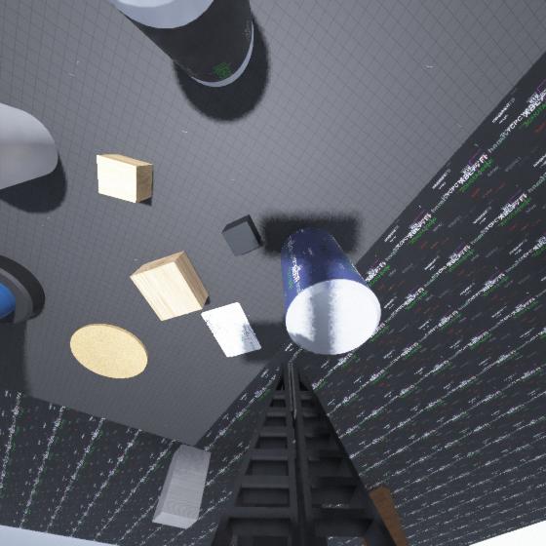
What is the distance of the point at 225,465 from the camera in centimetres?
195.3

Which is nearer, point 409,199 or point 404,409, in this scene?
point 409,199

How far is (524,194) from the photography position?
93.8cm

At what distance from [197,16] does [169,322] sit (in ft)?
0.97

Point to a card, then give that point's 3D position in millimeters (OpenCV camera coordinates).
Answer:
(231, 330), at (-57, 78, 318)

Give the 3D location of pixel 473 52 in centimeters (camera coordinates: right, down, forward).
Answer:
(16.1, -17.7, 18.6)

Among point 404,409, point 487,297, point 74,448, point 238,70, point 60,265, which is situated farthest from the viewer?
point 74,448

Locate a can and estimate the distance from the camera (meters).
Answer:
(325,294), 0.148 meters

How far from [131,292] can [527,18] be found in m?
0.45

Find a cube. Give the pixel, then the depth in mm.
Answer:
(242, 235), 227 mm

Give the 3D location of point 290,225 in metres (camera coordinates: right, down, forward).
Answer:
(0.019, -0.051, 0.251)

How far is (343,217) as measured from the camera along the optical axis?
247 mm

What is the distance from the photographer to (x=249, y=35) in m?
0.16

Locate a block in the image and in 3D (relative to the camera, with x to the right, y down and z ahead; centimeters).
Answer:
(171, 286), at (-10.9, 1.4, 24.8)

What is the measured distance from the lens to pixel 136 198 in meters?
0.21

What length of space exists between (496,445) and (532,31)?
2.74m

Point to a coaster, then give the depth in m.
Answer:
[109, 350], 0.330 m

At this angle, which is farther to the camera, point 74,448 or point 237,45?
point 74,448

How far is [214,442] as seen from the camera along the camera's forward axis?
178.4 cm

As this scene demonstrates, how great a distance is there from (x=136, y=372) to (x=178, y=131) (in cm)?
33.8

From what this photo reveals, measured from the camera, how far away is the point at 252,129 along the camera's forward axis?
0.687 feet

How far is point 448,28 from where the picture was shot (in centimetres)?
17.9
